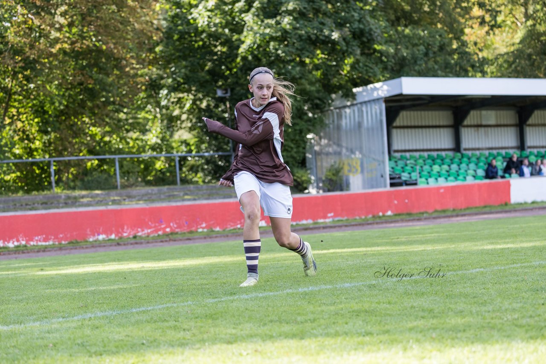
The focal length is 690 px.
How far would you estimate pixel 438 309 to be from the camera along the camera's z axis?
4.51m

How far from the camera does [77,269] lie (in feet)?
33.2

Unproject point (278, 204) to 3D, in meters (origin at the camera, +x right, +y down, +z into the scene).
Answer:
(0.05, 0.22, 6.62)

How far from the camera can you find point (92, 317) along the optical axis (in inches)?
200

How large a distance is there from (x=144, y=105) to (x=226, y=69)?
440 cm

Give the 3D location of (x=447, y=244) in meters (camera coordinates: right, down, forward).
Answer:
(2.61, 0.93, 10.25)

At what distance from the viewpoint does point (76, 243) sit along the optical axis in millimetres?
17719

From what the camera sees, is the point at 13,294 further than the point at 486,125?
No

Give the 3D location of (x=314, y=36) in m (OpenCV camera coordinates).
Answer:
(1.63, -5.73, 26.92)

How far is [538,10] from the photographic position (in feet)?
128

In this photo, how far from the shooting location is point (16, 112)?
28.5 meters

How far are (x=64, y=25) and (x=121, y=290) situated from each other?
68.6ft

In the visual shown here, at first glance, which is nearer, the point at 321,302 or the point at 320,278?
the point at 321,302

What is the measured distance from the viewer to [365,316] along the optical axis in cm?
443

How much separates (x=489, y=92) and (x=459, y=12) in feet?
31.7

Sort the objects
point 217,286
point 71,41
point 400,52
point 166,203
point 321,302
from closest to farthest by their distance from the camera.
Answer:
point 321,302, point 217,286, point 166,203, point 71,41, point 400,52

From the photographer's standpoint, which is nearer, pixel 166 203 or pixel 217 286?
pixel 217 286

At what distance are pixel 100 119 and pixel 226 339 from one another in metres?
26.6

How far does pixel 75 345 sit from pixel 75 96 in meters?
25.4

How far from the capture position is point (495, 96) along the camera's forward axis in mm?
31062

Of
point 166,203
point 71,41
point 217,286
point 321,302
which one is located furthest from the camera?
point 71,41

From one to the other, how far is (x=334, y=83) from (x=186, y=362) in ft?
92.6

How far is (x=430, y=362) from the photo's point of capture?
3215mm
